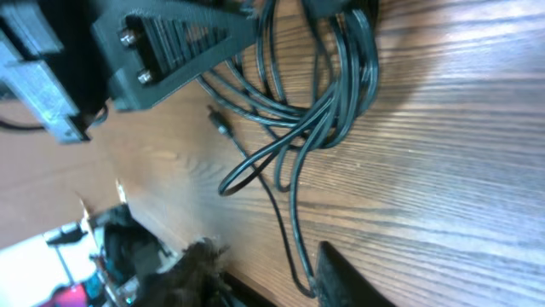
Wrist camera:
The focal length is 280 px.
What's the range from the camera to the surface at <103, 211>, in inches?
32.3 inches

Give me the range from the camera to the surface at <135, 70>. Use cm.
14.0 centimeters

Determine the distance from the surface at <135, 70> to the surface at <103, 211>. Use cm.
83.3 centimeters

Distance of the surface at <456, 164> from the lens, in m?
0.168 meters

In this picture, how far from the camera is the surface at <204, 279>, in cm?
7.7 centimeters

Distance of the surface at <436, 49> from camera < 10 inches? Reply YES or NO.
YES

